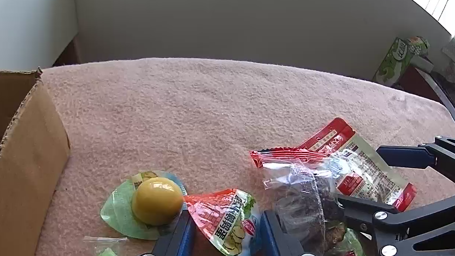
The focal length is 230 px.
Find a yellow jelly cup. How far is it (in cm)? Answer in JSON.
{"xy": [155, 200], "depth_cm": 11.2}
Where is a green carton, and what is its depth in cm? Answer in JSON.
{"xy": [402, 56], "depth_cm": 62.2}
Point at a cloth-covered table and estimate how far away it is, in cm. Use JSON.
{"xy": [195, 111], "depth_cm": 17.4}
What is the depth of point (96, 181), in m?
0.127
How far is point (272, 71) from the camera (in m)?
0.226
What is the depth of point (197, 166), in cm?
14.6
